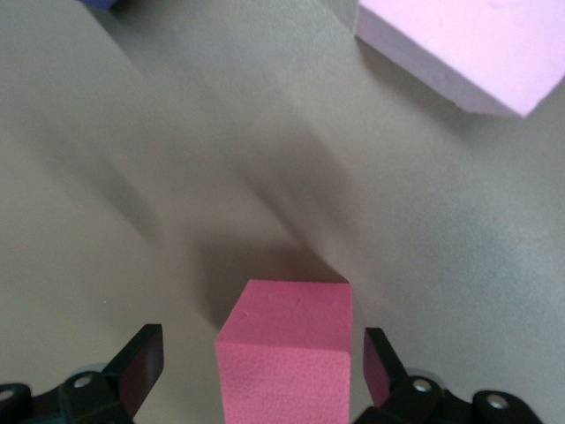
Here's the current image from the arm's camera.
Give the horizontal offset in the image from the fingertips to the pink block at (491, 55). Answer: Right: 7.1 centimeters
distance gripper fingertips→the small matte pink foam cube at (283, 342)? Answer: 1.8 centimeters
